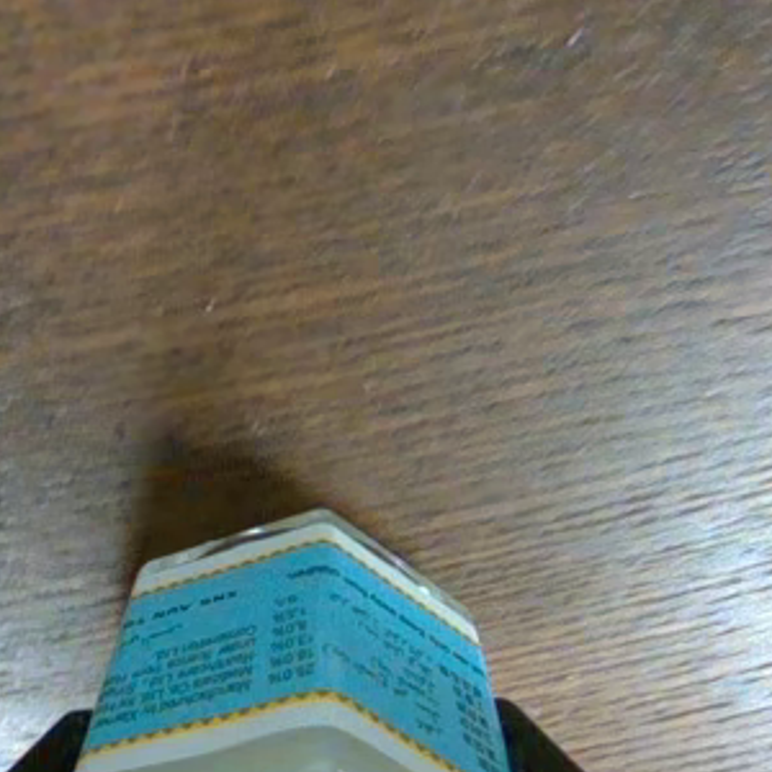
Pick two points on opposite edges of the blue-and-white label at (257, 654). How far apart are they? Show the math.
True size ≈ 3.8 cm
Edges: (121, 639), (486, 681)
Size in pixels = √((486 − 121)² + (681 − 639)²) = 367 px
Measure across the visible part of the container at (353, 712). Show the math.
True size ≈ 3.9 cm
Edges: (96, 712), (495, 712)
Size in pixels = 495 − 96 = 399 px
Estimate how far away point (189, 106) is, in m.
0.087
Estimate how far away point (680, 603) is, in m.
0.111
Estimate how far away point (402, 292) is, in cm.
9.5
